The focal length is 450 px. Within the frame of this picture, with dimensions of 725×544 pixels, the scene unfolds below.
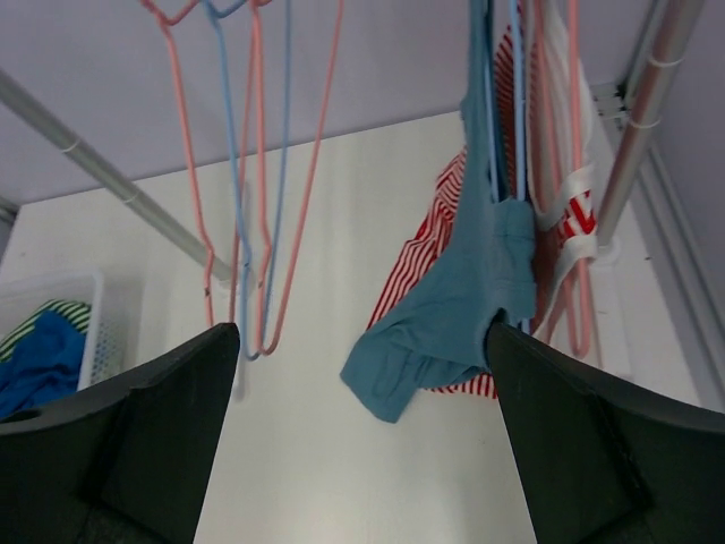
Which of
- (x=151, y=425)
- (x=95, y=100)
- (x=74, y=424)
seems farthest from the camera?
(x=95, y=100)

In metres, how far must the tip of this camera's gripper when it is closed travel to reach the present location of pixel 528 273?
0.138

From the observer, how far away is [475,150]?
0.426 m

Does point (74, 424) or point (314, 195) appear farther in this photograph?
point (314, 195)

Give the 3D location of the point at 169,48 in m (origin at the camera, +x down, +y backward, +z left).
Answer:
(-0.308, -0.591, 0.266)

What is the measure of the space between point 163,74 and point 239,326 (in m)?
0.389

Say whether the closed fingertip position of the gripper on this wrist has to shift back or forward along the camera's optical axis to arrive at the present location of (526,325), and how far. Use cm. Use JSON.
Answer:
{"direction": "forward", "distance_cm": 10.1}

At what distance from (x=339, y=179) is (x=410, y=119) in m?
0.162

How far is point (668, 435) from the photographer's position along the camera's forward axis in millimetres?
62

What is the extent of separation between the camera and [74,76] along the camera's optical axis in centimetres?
64.0

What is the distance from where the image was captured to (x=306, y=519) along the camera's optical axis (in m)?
0.535

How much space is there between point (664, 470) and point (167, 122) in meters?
0.818

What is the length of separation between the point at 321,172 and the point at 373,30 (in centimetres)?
23.7

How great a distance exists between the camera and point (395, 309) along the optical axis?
60.0 cm

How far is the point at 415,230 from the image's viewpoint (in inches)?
26.10

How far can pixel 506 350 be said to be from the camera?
13.2cm

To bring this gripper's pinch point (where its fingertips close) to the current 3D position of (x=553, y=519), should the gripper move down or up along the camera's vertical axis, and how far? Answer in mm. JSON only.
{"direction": "down", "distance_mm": 36}

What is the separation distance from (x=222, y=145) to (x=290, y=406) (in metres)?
0.478

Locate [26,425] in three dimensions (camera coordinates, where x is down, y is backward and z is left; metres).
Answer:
(0.023, -0.069, 0.053)

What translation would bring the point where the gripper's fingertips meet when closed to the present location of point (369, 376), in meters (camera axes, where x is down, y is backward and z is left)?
(0.110, -0.426, -0.005)

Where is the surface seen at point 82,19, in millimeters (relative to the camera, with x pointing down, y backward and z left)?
(-332, -566, 368)

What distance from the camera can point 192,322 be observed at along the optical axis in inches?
27.20

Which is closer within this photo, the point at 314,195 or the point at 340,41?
the point at 340,41

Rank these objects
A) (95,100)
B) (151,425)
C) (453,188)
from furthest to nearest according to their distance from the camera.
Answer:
(95,100), (453,188), (151,425)

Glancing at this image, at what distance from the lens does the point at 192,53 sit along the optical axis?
62.1 cm

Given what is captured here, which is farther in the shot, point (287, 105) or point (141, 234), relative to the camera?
point (141, 234)

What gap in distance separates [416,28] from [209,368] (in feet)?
2.021
